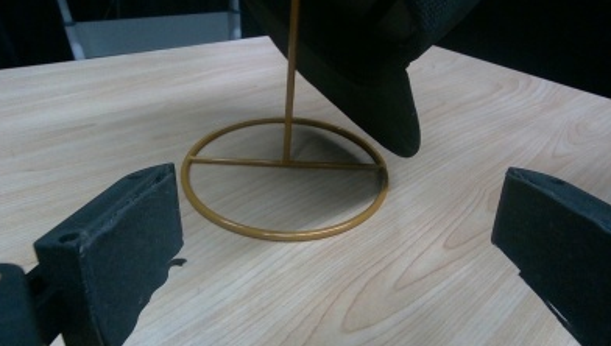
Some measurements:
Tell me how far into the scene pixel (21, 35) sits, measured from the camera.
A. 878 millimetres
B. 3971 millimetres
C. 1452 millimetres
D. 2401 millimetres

C.

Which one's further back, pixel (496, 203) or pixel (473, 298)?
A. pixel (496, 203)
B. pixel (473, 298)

A.

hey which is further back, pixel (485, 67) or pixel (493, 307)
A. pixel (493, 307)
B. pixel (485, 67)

B.

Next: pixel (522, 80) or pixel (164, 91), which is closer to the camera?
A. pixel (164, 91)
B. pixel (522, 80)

A.

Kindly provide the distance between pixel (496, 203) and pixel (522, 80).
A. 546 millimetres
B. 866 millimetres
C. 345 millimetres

C.

